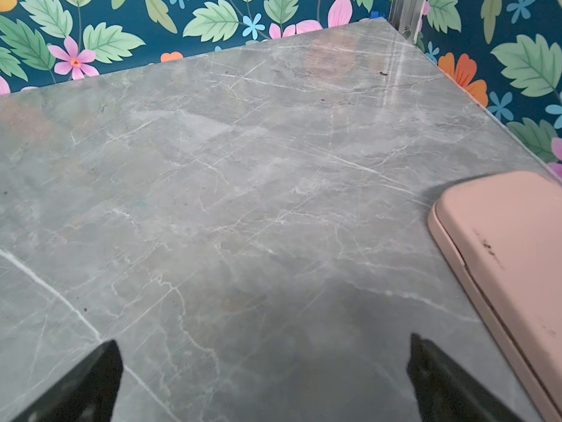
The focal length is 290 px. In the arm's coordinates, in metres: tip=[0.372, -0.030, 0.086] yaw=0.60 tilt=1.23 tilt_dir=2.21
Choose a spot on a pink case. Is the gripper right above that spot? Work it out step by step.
Pink case: pixel (552, 278)
Going straight down, the gripper lands at: (281, 402)
Offset right in the image ≈ 0.136 m
Offset up in the image ≈ 0.037 m
Image right, in the arm's axes = (cos(yaw), sin(yaw)) = (cos(0.60), sin(0.60)) = (0.825, 0.565)
Image up, in the arm's axes = (-sin(yaw), cos(yaw)) = (-0.565, 0.825)
Move = offset right * image right + offset up * image up = 0.136 * (0.825, 0.565) + 0.037 * (-0.565, 0.825) = (0.091, 0.107) m
New position = tip + move = (0.372, -0.030) + (0.091, 0.107) = (0.463, 0.077) m
Length of the move = sqrt(0.091^2 + 0.107^2) = 0.140 m
Lined up (within 0.02 m)? 0.140 >= 0.02, so no
